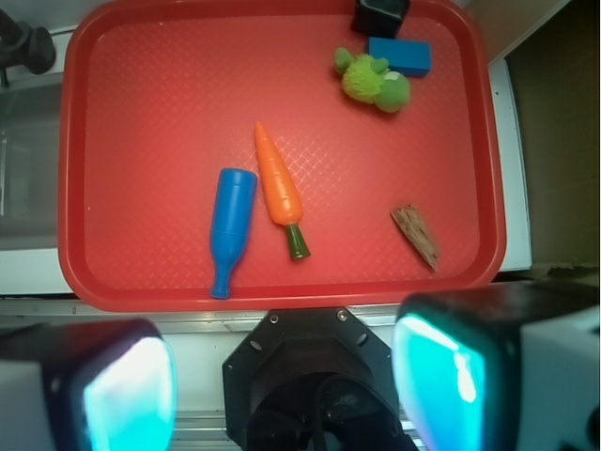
Point to a blue block.
Answer: (399, 56)
Looking at this photo, what's the depth of pixel (145, 231)? A rough figure will do.
Answer: 293 mm
How far away does pixel (215, 130) sit from the point where this was shot? A rough figure will do.
Answer: 300 mm
